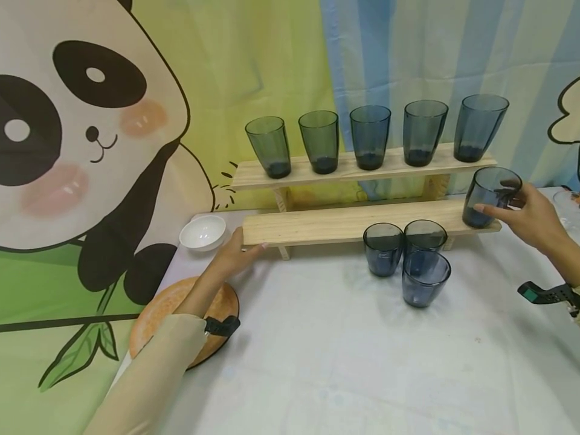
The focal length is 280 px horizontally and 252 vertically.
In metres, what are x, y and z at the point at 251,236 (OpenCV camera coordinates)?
(-0.083, 0.046, 0.637)

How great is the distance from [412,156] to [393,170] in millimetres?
46

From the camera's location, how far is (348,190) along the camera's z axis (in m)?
0.72

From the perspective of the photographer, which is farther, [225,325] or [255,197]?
[255,197]

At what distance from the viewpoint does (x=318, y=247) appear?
0.67 m

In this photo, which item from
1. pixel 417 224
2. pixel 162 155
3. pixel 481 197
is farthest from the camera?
pixel 162 155

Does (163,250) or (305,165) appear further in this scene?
(163,250)

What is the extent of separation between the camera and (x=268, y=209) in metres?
0.81

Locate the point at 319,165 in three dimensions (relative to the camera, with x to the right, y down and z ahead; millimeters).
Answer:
(60, -119, 581)

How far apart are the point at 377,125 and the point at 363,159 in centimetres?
8.1

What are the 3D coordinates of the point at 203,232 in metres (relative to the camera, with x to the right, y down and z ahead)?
(-0.214, 0.040, 0.733)

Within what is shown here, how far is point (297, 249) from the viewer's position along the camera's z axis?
0.68 m

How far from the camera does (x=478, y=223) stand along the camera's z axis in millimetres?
528

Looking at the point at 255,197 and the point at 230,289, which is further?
the point at 255,197

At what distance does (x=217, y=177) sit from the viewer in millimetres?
730

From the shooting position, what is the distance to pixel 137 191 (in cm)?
61.9

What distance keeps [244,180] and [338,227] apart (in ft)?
0.77

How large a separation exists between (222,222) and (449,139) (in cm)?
58.3

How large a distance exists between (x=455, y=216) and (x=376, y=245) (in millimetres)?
196

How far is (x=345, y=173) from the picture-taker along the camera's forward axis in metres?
0.57

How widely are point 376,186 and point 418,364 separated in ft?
1.50

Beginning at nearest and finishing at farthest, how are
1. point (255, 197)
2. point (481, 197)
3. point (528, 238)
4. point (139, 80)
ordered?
point (528, 238), point (481, 197), point (139, 80), point (255, 197)

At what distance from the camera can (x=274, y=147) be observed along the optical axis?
559mm
